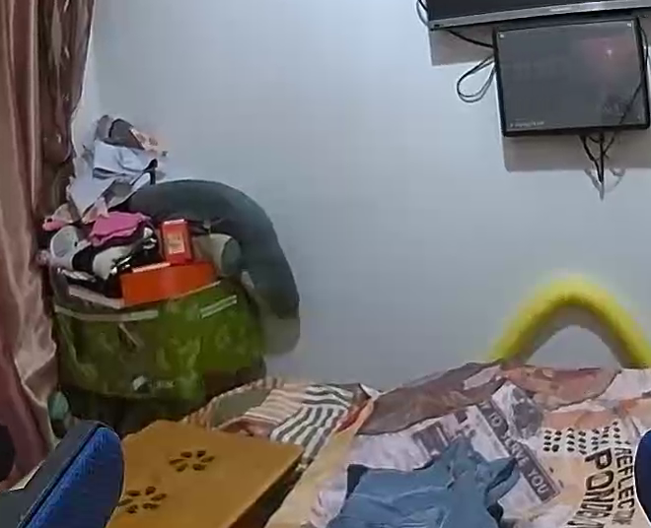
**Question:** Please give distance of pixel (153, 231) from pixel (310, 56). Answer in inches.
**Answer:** roughly 28.0 in

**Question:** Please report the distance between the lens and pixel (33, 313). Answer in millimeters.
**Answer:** roughly 1852 mm

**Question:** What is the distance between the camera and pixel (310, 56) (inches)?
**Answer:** roughly 71.2 in

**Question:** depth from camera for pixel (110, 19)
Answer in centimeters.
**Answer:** roughly 214.8 cm

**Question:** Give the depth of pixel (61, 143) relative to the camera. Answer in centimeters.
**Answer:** roughly 203.7 cm

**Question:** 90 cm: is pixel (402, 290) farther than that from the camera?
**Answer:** yep

